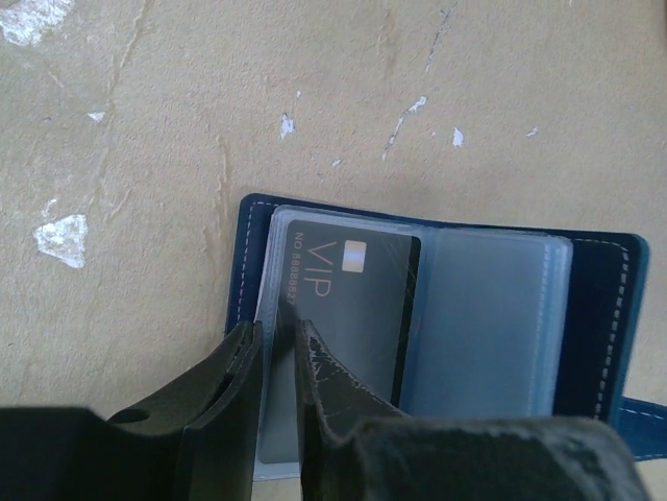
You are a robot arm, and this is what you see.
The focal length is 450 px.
Prompt: I need to know which of point (324, 391) and point (546, 311) is farther from the camera.
Response: Point (546, 311) is the more distant one.

Prompt: what is distance of point (427, 370) to the camera
Response: Looks like 6.3 inches.

Prompt: Say the depth of point (651, 110).
Response: It's about 8.6 inches away.

Prompt: Find which of point (363, 245) and point (525, 93) lies farther from the camera.
Response: My answer is point (525, 93).

